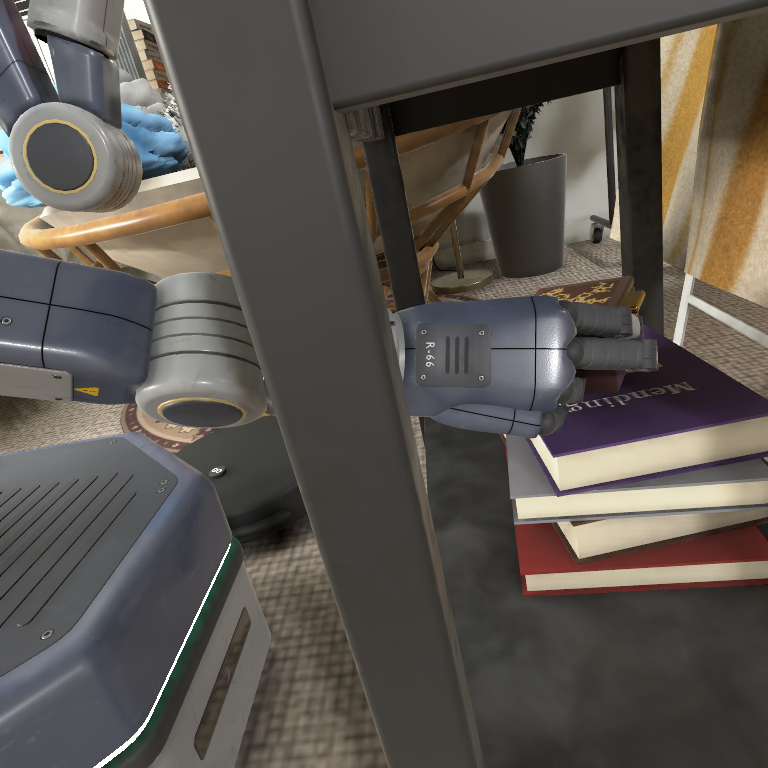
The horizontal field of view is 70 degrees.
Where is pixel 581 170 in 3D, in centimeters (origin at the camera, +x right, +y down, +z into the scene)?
(75.5, -81.6, 210.2)

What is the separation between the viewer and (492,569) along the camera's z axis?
0.401 meters

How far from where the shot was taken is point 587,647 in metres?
0.327

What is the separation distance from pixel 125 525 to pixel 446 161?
76.6 cm

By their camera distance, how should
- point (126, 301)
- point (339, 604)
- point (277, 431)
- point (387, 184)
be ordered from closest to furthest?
point (339, 604), point (126, 301), point (387, 184), point (277, 431)

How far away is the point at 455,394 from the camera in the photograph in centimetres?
29.9

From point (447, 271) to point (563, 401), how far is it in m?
1.977

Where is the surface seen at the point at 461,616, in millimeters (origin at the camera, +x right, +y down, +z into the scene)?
(52, 155, 368)

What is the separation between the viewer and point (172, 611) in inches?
16.73

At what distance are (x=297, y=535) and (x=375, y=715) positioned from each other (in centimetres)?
64.1

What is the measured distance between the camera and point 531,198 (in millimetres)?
1738

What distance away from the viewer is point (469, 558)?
1.365 ft

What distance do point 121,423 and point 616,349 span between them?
1355 millimetres

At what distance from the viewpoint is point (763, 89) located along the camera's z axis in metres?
0.455

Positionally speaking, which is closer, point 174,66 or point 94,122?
point 174,66

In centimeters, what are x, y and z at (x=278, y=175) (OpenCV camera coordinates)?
(-2.5, -4.9, 12.8)

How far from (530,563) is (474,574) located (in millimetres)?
48

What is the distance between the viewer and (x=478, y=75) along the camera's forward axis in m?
0.124

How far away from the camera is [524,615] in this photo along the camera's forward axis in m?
0.358

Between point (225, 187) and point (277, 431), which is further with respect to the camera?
point (277, 431)

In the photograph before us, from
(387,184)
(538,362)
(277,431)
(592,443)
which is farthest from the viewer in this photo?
(277,431)

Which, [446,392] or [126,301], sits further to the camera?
[446,392]

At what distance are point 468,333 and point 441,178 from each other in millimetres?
756
